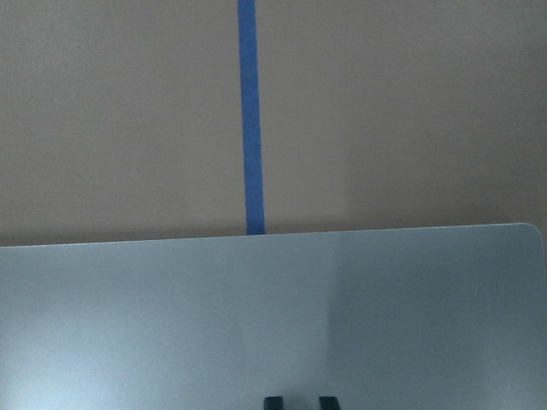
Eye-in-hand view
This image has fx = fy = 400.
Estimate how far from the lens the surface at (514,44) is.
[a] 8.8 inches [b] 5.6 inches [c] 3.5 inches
[a]
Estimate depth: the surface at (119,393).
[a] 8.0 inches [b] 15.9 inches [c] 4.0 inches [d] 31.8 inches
[a]
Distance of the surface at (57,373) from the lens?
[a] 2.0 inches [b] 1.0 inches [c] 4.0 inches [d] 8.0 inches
[d]
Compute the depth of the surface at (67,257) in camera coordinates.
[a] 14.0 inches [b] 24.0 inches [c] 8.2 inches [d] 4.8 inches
[c]
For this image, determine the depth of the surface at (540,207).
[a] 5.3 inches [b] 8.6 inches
[b]
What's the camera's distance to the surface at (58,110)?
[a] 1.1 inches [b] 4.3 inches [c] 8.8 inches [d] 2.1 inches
[c]
